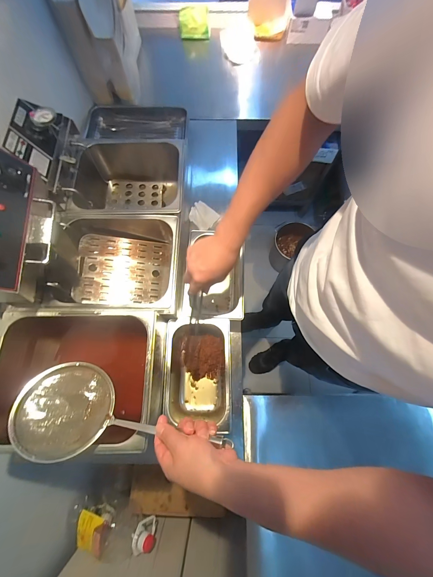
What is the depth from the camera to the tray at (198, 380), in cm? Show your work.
Opposite edges: (220, 319), (220, 432)
Physical span across the line of sight ≈ 30.2 cm
Apparent span = 432 - 319 = 113 px
Focal length ≈ 240 px
Distance from the camera = focal length · physical span / apparent span = 240 · 30.2 / 113 = 64.1 cm
